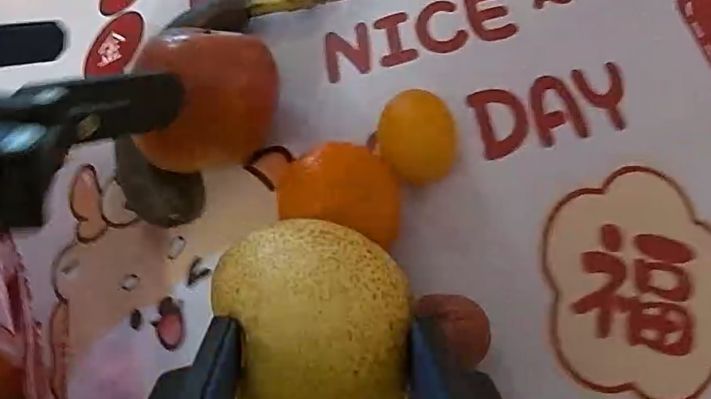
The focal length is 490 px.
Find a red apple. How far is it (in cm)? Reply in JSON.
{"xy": [226, 71], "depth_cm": 18.1}
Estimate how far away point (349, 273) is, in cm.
11.6
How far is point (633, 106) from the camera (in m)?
0.168
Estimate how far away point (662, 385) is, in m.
0.132
